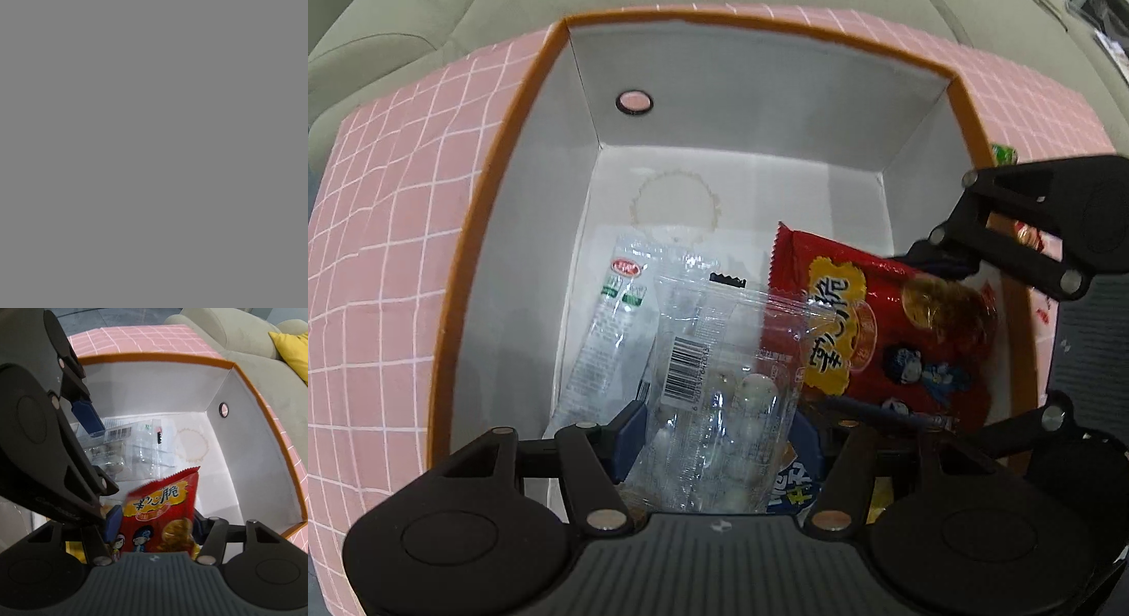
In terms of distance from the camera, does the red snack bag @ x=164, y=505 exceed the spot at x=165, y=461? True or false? False.
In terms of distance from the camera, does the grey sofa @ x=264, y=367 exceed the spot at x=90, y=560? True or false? True.
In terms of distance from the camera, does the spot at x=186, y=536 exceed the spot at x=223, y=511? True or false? False.
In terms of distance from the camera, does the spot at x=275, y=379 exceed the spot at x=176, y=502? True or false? True.
